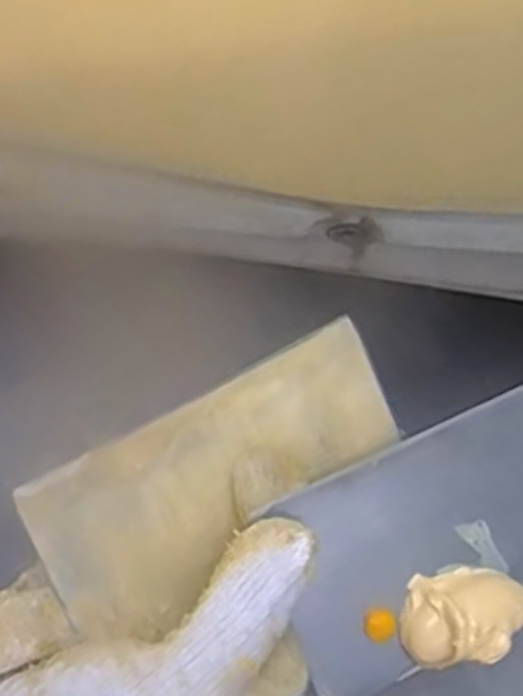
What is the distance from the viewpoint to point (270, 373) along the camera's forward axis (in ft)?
0.972

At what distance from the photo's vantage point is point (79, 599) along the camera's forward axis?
0.263m

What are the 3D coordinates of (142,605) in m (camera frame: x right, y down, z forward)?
(-0.038, 0.082, 0.276)

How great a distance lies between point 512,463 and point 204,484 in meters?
0.104

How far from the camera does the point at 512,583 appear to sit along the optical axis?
298mm

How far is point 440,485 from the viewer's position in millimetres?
296

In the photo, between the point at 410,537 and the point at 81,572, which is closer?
the point at 81,572

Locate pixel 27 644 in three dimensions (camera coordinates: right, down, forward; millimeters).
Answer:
(-70, 89, 258)

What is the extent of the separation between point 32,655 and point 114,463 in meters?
0.064

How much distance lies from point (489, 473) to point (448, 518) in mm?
21

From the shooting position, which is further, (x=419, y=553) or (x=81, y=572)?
(x=419, y=553)

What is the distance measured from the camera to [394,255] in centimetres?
40.3

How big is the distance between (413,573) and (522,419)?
2.46 inches

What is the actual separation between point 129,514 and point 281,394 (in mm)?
66

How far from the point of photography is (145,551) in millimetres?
276

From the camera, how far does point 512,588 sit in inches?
11.67

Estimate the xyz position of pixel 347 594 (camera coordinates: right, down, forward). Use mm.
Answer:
(28, 80, 285)

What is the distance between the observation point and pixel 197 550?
0.285 m

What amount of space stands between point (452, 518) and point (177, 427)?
0.097m

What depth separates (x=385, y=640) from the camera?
286mm
